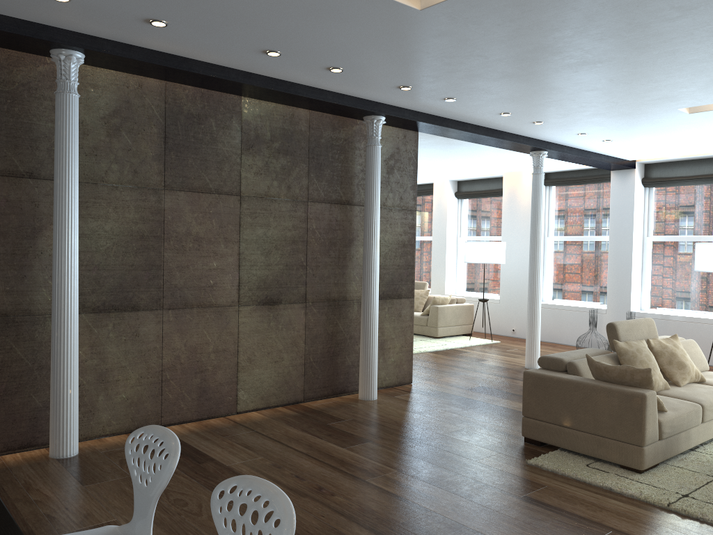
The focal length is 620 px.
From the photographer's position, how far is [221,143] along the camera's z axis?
18.0ft

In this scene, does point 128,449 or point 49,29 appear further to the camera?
point 49,29

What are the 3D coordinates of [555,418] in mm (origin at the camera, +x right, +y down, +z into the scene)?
(1546, 1169, 4786)

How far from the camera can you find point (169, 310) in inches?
205

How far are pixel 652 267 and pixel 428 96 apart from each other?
5794 millimetres

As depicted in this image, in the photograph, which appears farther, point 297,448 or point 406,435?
point 406,435

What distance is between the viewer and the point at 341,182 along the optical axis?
6373 millimetres

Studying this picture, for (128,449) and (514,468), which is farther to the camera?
(514,468)

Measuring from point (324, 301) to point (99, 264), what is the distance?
2.26m

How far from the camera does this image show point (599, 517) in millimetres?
3623

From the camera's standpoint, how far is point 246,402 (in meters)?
5.73

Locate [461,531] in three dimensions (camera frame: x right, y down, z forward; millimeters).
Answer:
(577, 1452, 3402)

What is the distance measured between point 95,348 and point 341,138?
10.2ft

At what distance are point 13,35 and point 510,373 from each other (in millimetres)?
6427

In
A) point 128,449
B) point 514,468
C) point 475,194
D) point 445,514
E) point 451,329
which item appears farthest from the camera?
point 475,194

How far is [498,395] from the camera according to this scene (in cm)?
668

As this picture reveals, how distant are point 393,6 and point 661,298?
7.72 metres

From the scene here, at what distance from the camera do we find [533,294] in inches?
323

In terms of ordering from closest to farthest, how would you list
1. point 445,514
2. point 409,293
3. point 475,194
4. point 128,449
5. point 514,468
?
point 128,449 → point 445,514 → point 514,468 → point 409,293 → point 475,194

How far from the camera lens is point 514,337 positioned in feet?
37.1

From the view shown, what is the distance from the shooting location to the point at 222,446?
477 cm

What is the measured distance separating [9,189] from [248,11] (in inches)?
85.2

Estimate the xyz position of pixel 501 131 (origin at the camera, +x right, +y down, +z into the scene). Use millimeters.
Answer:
(1733, -1625, 7373)
